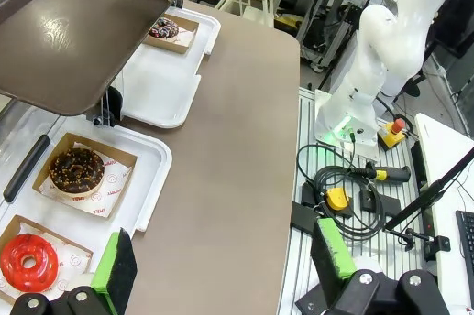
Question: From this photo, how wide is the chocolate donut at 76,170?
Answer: 9 cm

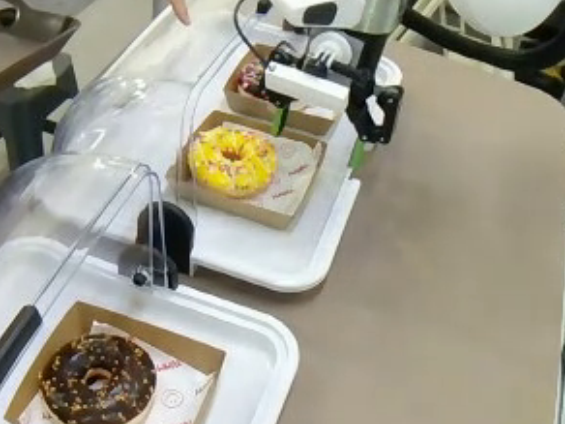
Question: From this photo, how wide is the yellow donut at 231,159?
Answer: 10 cm

